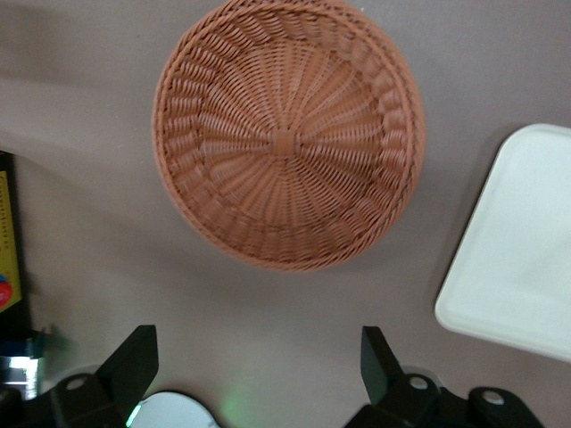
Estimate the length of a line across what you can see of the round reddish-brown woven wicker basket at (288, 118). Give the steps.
True span: about 28.7 cm
Opposite edges: (154, 135), (424, 135)
Span in pixels = 424 - 154 = 270 px
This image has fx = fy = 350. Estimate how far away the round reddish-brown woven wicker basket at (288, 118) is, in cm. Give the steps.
Depth = focal length * true span / span in pixels = 350 * 28.7 / 270 = 37.2 cm
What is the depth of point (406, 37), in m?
0.355
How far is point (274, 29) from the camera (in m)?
0.352
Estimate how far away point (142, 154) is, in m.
0.462
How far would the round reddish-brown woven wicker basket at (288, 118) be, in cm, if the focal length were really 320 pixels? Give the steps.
Depth = focal length * true span / span in pixels = 320 * 28.7 / 270 = 34.0 cm
